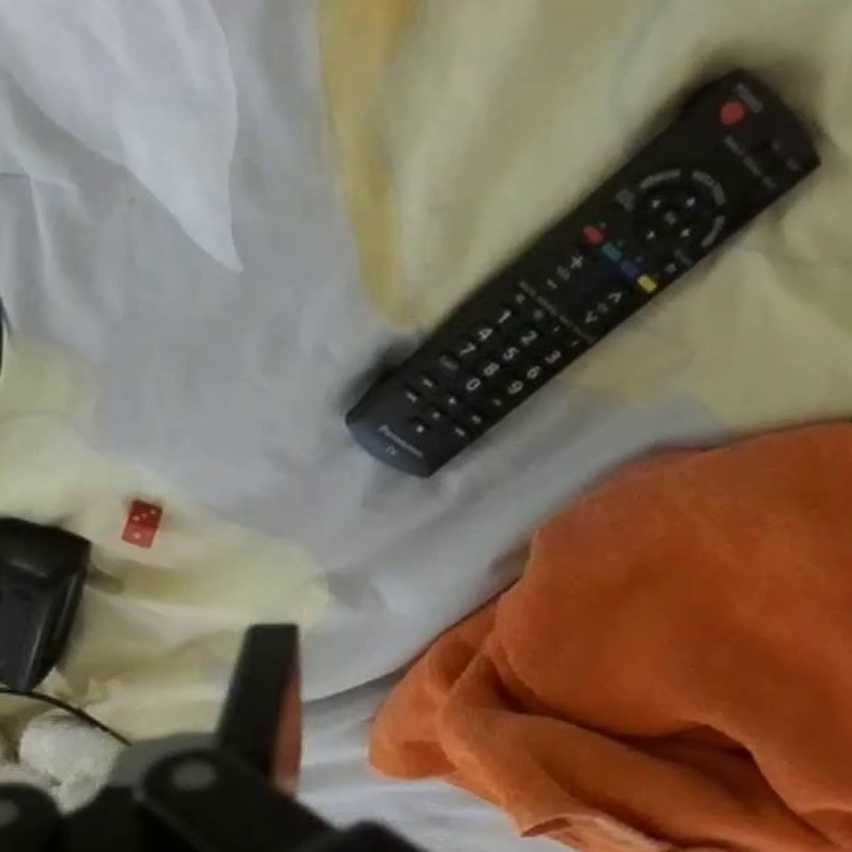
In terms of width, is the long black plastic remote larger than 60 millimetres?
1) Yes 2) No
2
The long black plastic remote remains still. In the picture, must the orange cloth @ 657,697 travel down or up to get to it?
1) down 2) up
2
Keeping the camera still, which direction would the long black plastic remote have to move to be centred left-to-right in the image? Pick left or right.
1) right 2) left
2
